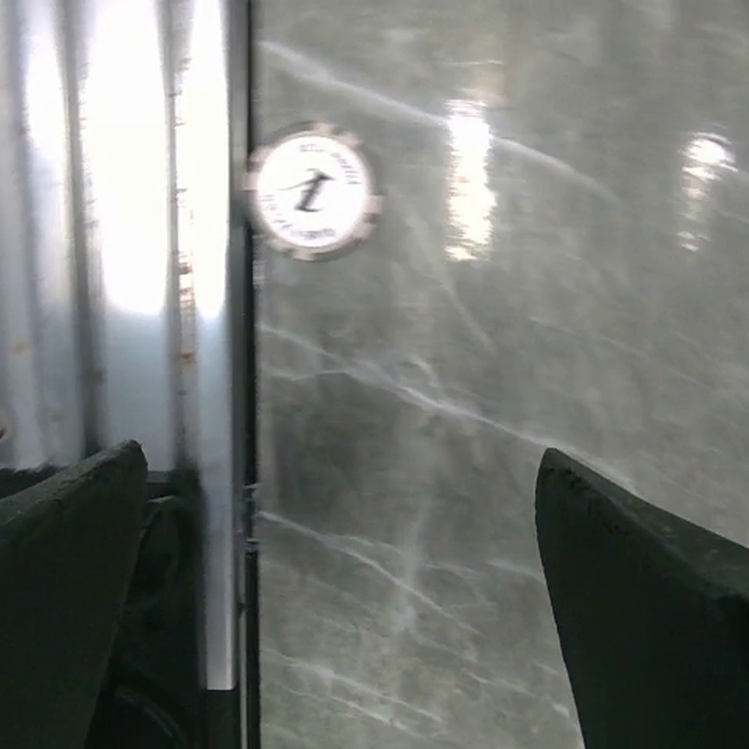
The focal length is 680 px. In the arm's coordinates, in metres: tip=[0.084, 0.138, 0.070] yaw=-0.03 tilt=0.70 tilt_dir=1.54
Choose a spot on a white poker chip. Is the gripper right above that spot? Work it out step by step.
White poker chip: at (317, 202)
Going straight down, the gripper lands at: (348, 394)
Error right in the picture: about -0.010 m
Error up in the picture: about 0.059 m
Picture right, in the arm's axes = (cos(yaw), sin(yaw)) = (cos(-0.03), sin(-0.03)) = (1.000, -0.030)
Picture up, in the arm's axes = (-sin(yaw), cos(yaw)) = (0.030, 1.000)
Move = error right * picture right + error up * picture up = -0.010 * (1.000, -0.030) + 0.059 * (0.030, 1.000) = (-0.008, 0.059) m
New position = tip + move = (0.084, 0.138) + (-0.008, 0.059) = (0.076, 0.197) m
Length of the move = sqrt((-0.008)^2 + 0.059^2) = 0.060 m
Lined up (within 0.02 m)? 0.060 >= 0.02, so no
